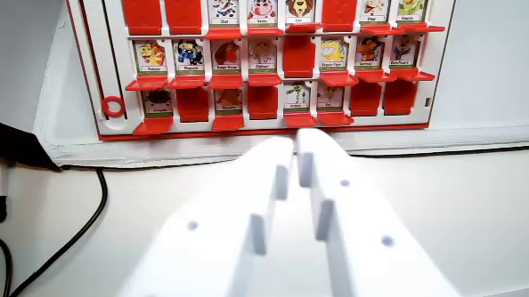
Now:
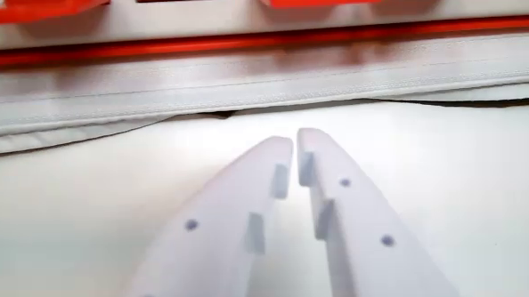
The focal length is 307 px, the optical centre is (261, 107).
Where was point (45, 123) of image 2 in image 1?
[214, 154]
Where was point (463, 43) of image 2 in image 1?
[355, 133]
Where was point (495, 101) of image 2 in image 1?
[375, 156]
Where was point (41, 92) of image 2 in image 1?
[214, 144]
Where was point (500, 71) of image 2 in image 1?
[371, 144]
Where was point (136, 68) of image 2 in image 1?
[244, 138]
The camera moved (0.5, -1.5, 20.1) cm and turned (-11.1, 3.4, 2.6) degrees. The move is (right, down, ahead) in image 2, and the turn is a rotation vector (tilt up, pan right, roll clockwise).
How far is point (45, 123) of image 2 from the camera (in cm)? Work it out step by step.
Match in image 1: (214, 154)
Lens distortion: small
With the camera's turn undone = (214, 154) rotated by (11.1, -3.4, -2.6) degrees = (197, 97)
Shift in x = 197 - 45 = 152 px
Pixels from centre = 197 - 261 = -64 px
Depth = (focal length · move right - pixels from centre · move ahead) / shift = (307 · 0.5 - (-64) · 20.1) / 152 = (153.5 - (-1286.4)) / 152 = 1439.9 / 152 = 9.5 cm
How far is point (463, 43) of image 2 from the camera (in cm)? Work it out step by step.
Match in image 1: (355, 133)
Lens distortion: small
With the camera's turn undone = (355, 133) rotated by (11.1, -3.4, -2.6) degrees = (335, 70)
Shift in x = 335 - 463 = -128 px
Pixels from centre = 335 - 261 = 74 px
Depth = (focal length · move right - pixels from centre · move ahead) / shift = (307 · 0.5 - 74 · 20.1) / (-128) = (153.5 - 1487.4) / (-128) = -1333.9 / (-128) = 10.4 cm
